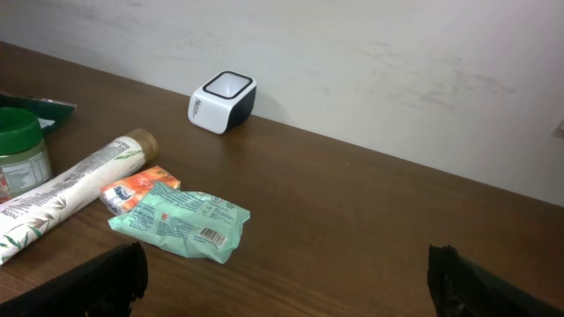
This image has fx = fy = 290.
[request] The pale green packet is the destination. Which way should the cream tube be pushed: left or right?
A) right
B) left
[reply] A
[request] Quick one: in the image, is the green-lidded jar right of the pale green packet or left of it?
A) left
B) right
[reply] A
[request] Which direction on screen, down or up, brings the pale green packet to the green-lidded jar?
A) up
B) down
[reply] A
[request] which way does the cream tube move in the image to get to the green-lidded jar, up or down?
A) up
B) down
[reply] A
